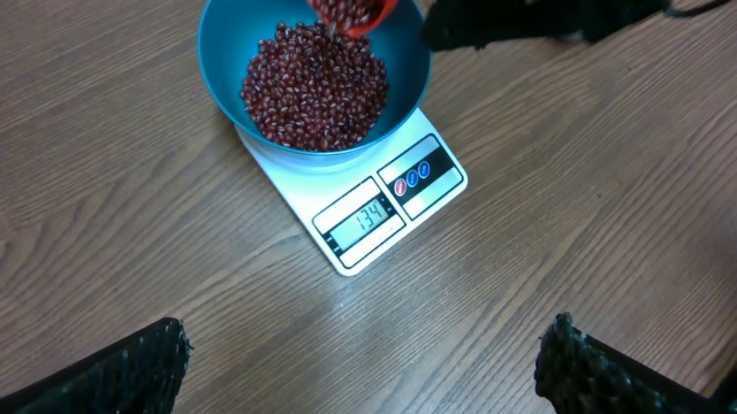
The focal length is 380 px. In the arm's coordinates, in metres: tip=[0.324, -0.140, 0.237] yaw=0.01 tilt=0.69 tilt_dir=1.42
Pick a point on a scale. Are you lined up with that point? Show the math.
Scale: at (364, 199)
Where the gripper would land if lowered vertically: (331, 306)
Gap right in the picture ≈ 0.024 m
Gap up in the picture ≈ 0.094 m
Picture right, in the arm's axes = (cos(yaw), sin(yaw)) = (cos(0.01), sin(0.01)) = (1.000, 0.010)
Picture up, in the arm's axes = (-sin(yaw), cos(yaw)) = (-0.010, 1.000)
Move = gap right × picture right + gap up × picture up = 0.024 × (1.000, 0.010) + 0.094 × (-0.010, 1.000) = (0.023, 0.094) m
Goal = tip + move = (0.324, -0.140) + (0.023, 0.094) = (0.347, -0.046) m
Distance to move = √(0.023² + 0.094²) = 0.097 m
Lined up (within 0.02 m)? 0.097 ≥ 0.02, so no
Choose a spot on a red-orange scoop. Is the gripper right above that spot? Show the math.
Red-orange scoop: at (357, 30)
Where the gripper would land if lowered vertically: (331, 306)
Gap right in the picture ≈ 0.004 m
Gap up in the picture ≈ 0.173 m
Picture right, in the arm's axes = (cos(yaw), sin(yaw)) = (cos(0.01), sin(0.01)) = (1.000, 0.010)
Picture up, in the arm's axes = (-sin(yaw), cos(yaw)) = (-0.010, 1.000)
Move = gap right × picture right + gap up × picture up = 0.004 × (1.000, 0.010) + 0.173 × (-0.010, 1.000) = (0.002, 0.173) m
Goal = tip + move = (0.324, -0.140) + (0.002, 0.173) = (0.326, 0.033) m
Distance to move = √(0.002² + 0.173²) = 0.173 m
Lined up (within 0.02 m)? 0.173 ≥ 0.02, so no
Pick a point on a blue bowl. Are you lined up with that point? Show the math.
Blue bowl: at (238, 22)
Where the gripper would land if lowered vertically: (331, 306)
Gap right in the picture ≈ -0.084 m
Gap up in the picture ≈ 0.218 m
Picture right, in the arm's axes = (cos(yaw), sin(yaw)) = (cos(0.01), sin(0.01)) = (1.000, 0.010)
Picture up, in the arm's axes = (-sin(yaw), cos(yaw)) = (-0.010, 1.000)
Move = gap right × picture right + gap up × picture up = -0.084 × (1.000, 0.010) + 0.218 × (-0.010, 1.000) = (-0.086, 0.217) m
Goal = tip + move = (0.324, -0.140) + (-0.086, 0.217) = (0.238, 0.077) m
Distance to move = √((-0.086)² + 0.217²) = 0.233 m
Lined up (within 0.02 m)? 0.233 ≥ 0.02, so no
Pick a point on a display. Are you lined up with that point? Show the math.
Display: at (357, 225)
Where the gripper would land if lowered vertically: (331, 306)
Gap right in the picture ≈ 0.019 m
Gap up in the picture ≈ 0.070 m
Picture right, in the arm's axes = (cos(yaw), sin(yaw)) = (cos(0.01), sin(0.01)) = (1.000, 0.010)
Picture up, in the arm's axes = (-sin(yaw), cos(yaw)) = (-0.010, 1.000)
Move = gap right × picture right + gap up × picture up = 0.019 × (1.000, 0.010) + 0.070 × (-0.010, 1.000) = (0.018, 0.070) m
Goal = tip + move = (0.324, -0.140) + (0.018, 0.070) = (0.342, -0.070) m
Distance to move = √(0.018² + 0.070²) = 0.072 m
Lined up (within 0.02 m)? 0.072 ≥ 0.02, so no
